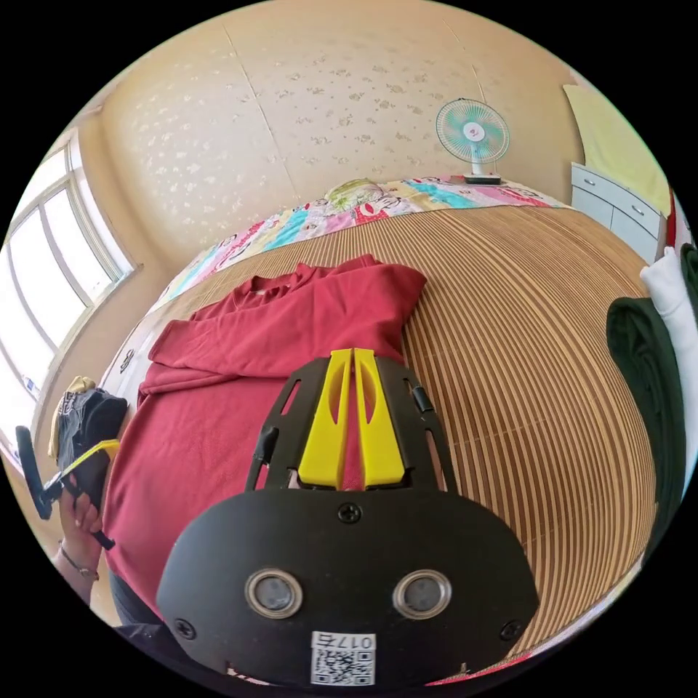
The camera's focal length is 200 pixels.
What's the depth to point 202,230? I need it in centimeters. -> That's 118.0 centimeters.
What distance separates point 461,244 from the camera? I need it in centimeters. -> 34.9 centimeters from the camera.
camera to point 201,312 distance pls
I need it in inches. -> Somewhere near 15.9 inches.
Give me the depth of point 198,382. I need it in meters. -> Depth: 0.257 meters.
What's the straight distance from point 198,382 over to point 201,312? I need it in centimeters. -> About 23.9 centimeters apart.
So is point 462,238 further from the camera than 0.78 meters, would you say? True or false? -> False.
